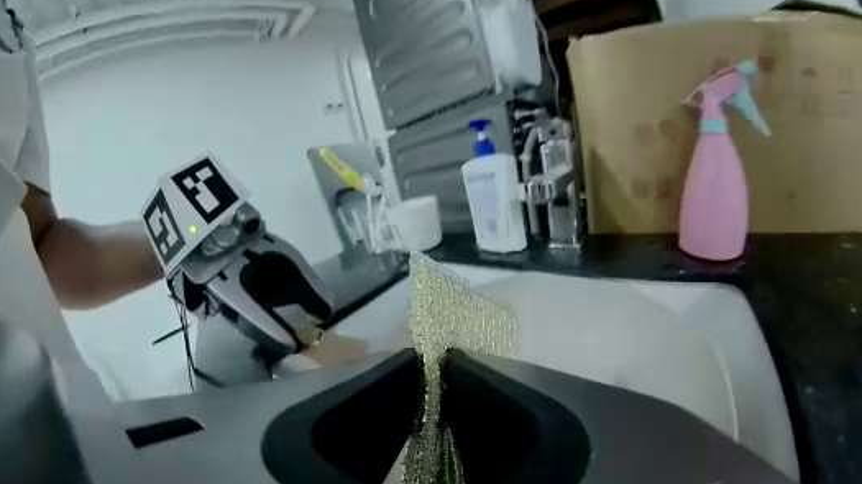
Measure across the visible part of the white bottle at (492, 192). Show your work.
True size ≈ 20.1 cm
Endpoints: (483, 121), (500, 251)
Size in pixels = √((500 - 483)² + (251 - 121)²) = 131 px
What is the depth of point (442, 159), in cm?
79.8
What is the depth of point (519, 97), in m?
0.651
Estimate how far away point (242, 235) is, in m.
0.200
